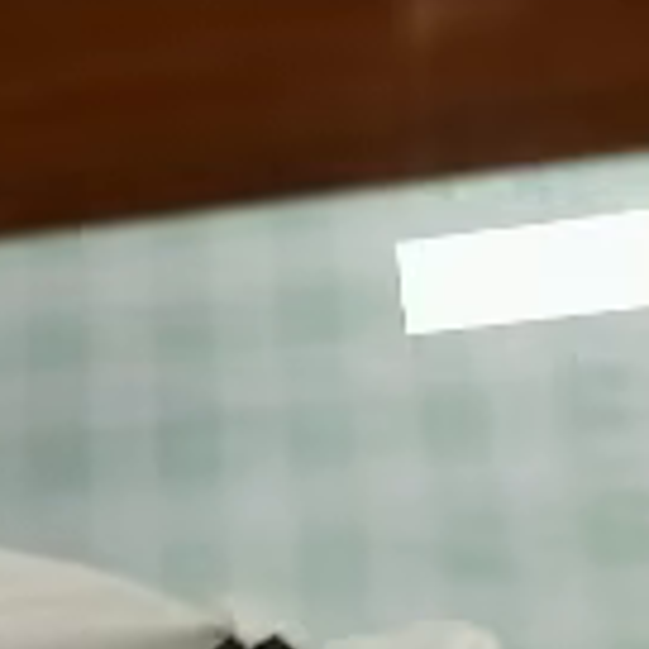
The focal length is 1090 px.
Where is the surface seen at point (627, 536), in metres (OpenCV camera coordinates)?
(0.171, 0.120, 0.624)

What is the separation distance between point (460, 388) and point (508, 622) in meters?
0.146

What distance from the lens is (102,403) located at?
681mm

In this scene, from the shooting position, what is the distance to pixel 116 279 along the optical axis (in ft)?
2.401

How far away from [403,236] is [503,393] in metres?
0.136

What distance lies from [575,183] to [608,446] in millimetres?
197

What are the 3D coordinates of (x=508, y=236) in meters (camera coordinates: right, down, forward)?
(0.119, -0.057, 0.738)

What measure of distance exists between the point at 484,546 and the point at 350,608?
85 mm

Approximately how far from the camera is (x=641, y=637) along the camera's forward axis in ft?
1.956

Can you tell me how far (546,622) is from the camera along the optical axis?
1.969ft

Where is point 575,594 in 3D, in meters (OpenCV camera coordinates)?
(0.140, 0.150, 0.609)

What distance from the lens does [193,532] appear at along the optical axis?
24.75 inches

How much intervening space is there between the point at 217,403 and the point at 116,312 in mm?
98

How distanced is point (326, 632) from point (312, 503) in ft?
0.260

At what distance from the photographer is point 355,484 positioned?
2.108 ft

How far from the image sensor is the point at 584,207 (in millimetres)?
749

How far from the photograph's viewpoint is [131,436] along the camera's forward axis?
2.188 feet

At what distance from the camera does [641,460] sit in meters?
0.647
